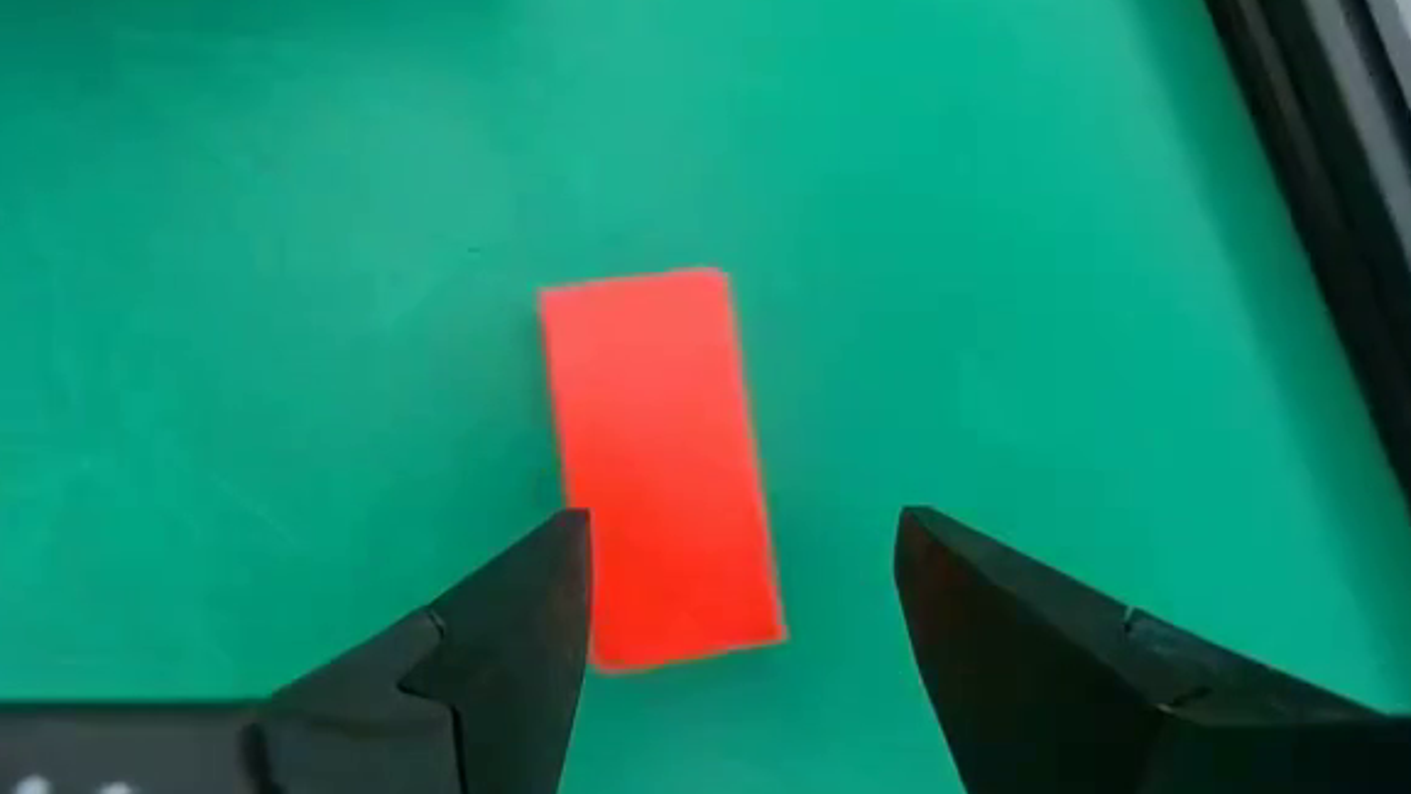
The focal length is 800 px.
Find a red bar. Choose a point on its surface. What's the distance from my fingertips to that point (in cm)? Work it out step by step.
Where the fingertips would meet: pixel (746, 542), depth ≈ 10.9 cm
Red bar: pixel (660, 466), depth ≈ 11.7 cm
Ahead = object depth - fingertip depth = 11.7 - 10.9 = 0.8 cm
Right of the fingertips ≈ -1.2 cm
Down from the fingertips ≈ -1.0 cm
Straight-line distance = √(ahead² + right² + down²) = √(0.8² + (-1.2)² + (-1.0)²) = 1.8 cm
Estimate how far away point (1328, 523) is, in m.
0.144
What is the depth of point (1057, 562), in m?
0.137
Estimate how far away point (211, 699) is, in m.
0.117
